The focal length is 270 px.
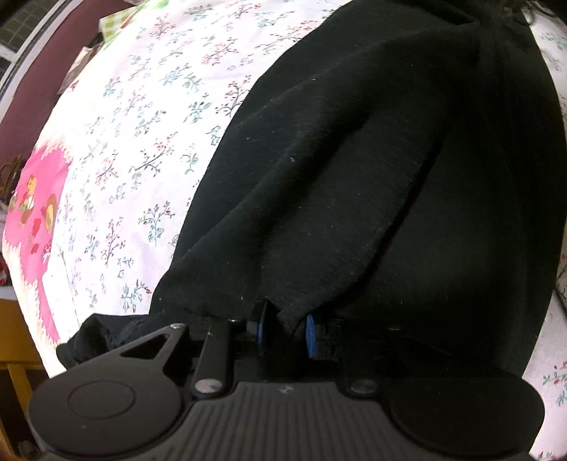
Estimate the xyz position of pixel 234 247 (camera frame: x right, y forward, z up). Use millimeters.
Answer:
(-29, 148, -2)

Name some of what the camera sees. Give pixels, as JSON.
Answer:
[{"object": "flowered bedsheet", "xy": [142, 142]}]

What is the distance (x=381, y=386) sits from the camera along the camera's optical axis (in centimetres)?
5.7

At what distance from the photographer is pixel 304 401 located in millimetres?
54

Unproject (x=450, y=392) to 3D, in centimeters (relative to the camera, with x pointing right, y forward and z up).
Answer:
(4.2, 4.9, -3.8)

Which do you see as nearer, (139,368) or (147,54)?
(139,368)

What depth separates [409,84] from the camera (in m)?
0.133

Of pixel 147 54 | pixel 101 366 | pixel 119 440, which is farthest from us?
pixel 147 54

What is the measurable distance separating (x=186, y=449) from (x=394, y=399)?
4.7 cm

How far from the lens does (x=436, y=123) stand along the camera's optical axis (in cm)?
13.0

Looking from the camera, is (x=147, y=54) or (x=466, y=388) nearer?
(x=466, y=388)

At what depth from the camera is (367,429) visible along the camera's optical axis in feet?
0.145

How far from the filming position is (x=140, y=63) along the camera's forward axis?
0.352 meters

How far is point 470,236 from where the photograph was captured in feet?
0.382

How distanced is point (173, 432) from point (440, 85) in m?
0.208

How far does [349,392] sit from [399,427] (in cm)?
1.6

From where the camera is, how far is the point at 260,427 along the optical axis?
0.046 metres
